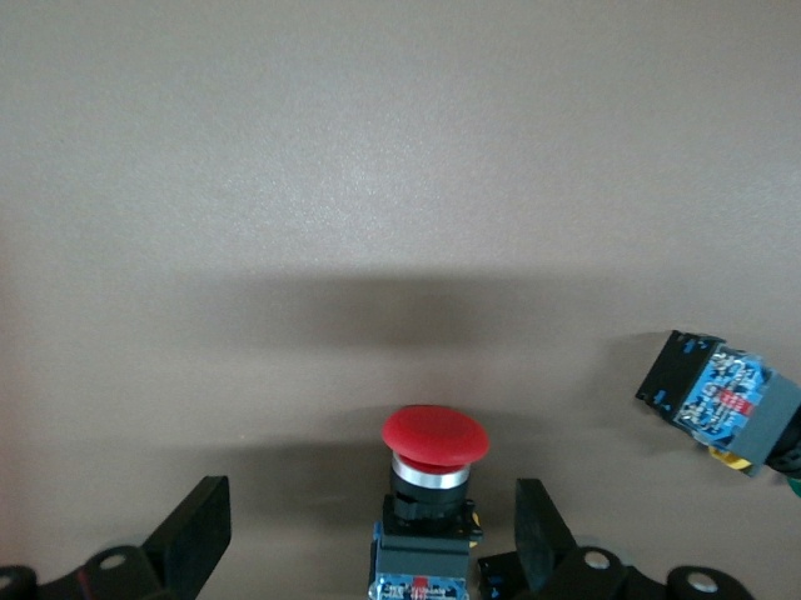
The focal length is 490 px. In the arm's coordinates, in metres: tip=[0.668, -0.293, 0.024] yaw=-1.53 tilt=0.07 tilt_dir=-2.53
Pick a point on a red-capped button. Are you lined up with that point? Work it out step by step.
Red-capped button: pixel (432, 470)
Going straight down, the gripper lands at: (375, 445)
Gap right in the image ≈ 0.020 m
Gap up in the image ≈ 0.002 m
Image right, in the arm's axes = (cos(yaw), sin(yaw)) = (cos(-1.53), sin(-1.53)) = (0.041, -0.999)
Image up, in the arm's axes = (-sin(yaw), cos(yaw)) = (0.999, 0.041)
Move = gap right · image right + gap up · image up = 0.020 · (0.041, -0.999) + 0.002 · (0.999, 0.041) = (0.003, -0.020) m
Goal = tip + move = (0.668, -0.293) + (0.003, -0.020) = (0.671, -0.313) m
Length of the move = √(0.003² + (-0.020)²) = 0.02022 m
Lined up (within 0.02 m)? 0.02022 ≥ 0.02, so no
